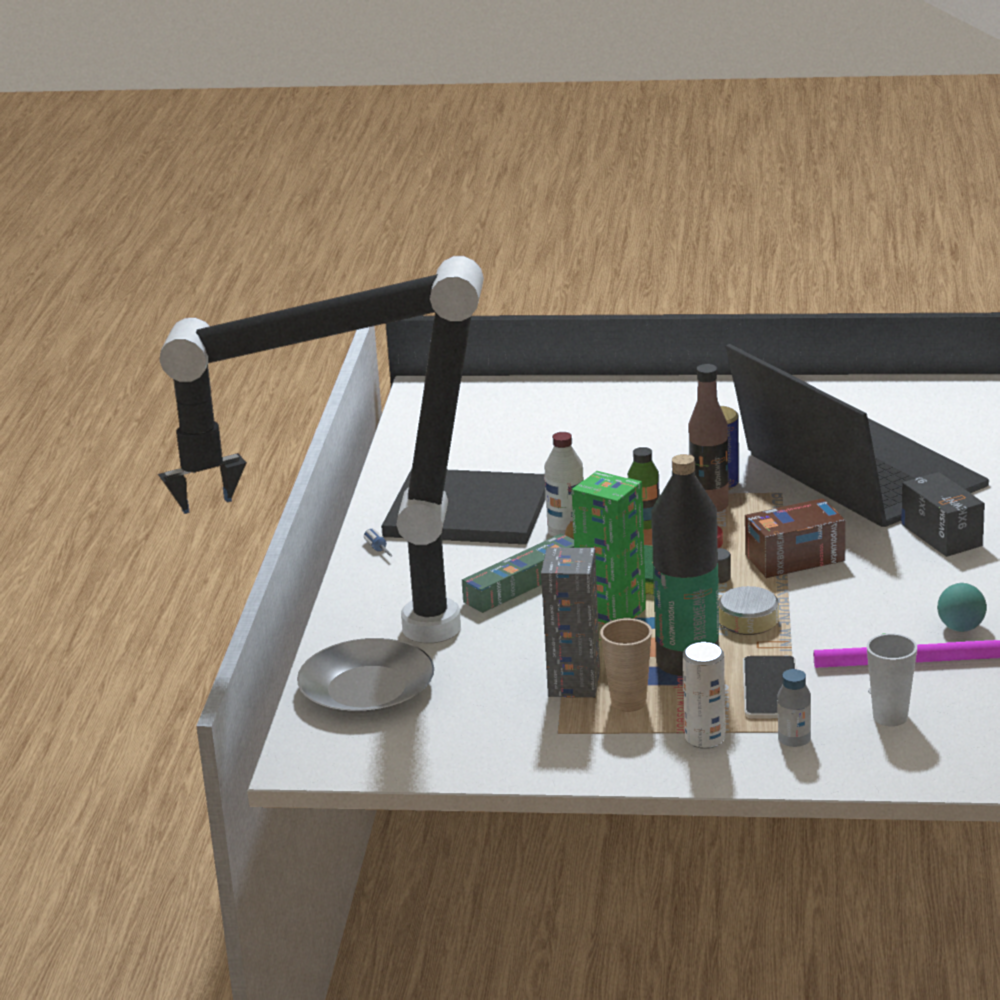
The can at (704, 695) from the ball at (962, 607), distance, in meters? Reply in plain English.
roughly 0.45 metres
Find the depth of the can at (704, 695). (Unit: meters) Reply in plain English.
3.15 metres.
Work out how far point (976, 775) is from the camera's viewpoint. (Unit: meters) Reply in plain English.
Point (976, 775) sits about 3.10 metres away.
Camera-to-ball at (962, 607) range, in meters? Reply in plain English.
The camera is 3.37 metres from the ball at (962, 607).
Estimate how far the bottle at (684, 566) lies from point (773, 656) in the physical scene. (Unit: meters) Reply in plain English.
Around 0.21 metres.
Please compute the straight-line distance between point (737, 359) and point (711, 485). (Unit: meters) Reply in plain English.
roughly 0.21 metres
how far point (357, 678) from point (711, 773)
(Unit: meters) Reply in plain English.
My estimate is 0.54 metres.
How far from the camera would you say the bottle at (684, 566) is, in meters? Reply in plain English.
Depth: 3.27 metres.
